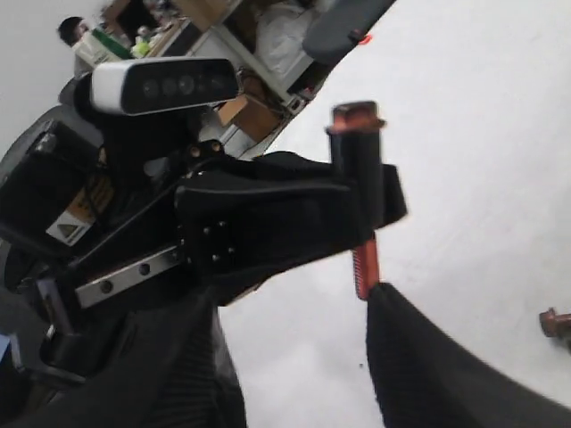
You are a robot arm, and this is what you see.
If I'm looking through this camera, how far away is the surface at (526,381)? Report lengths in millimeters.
about 266 millimeters

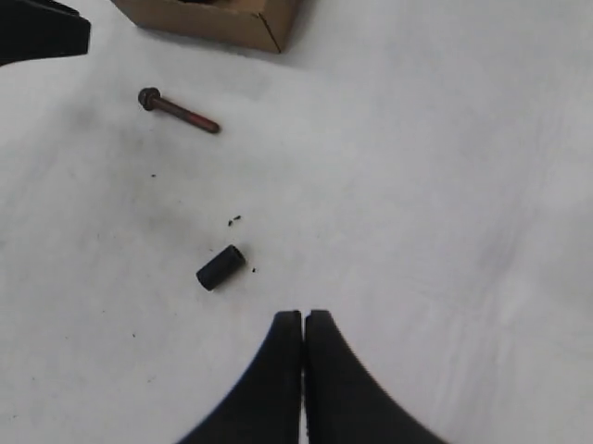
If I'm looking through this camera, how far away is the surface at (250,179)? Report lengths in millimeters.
about 347 millimeters

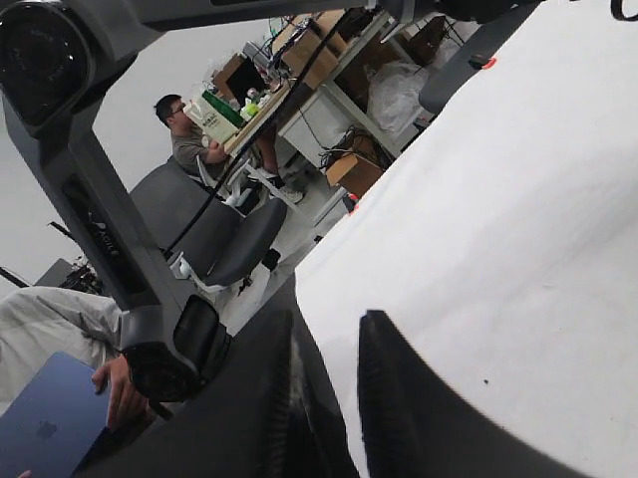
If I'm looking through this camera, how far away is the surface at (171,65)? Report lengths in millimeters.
about 3439 millimeters

